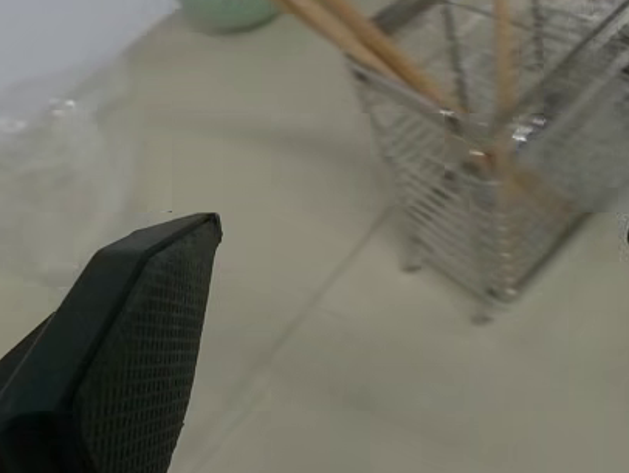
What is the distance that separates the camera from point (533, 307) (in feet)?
1.001

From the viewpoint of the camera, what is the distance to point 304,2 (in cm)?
24.4

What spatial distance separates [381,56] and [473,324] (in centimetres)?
14.4

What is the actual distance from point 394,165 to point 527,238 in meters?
0.090

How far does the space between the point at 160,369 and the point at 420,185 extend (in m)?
0.225

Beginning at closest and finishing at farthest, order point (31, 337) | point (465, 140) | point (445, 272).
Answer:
point (31, 337)
point (465, 140)
point (445, 272)

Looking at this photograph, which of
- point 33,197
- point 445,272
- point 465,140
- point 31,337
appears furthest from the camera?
point 33,197

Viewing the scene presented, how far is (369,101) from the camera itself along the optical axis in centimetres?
26.4

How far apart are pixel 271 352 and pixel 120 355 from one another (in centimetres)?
28.1

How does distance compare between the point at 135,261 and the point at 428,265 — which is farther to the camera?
the point at 428,265

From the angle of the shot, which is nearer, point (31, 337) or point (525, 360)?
point (31, 337)

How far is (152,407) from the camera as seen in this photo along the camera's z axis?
7.6cm

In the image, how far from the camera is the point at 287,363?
0.337m

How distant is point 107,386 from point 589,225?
0.307m

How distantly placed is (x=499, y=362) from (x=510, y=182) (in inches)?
3.80

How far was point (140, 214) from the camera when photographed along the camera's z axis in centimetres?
45.6

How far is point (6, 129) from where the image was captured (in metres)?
0.538

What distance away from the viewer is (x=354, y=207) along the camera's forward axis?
38.7cm

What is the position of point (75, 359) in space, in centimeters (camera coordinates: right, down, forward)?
(-2.3, 1.2, 6.4)

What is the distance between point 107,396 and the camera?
66mm

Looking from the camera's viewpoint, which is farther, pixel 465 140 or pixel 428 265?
pixel 428 265

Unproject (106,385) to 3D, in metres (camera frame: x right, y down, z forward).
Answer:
(-0.021, 0.015, 0.066)

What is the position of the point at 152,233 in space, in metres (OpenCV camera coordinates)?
(-0.023, -0.001, 0.090)
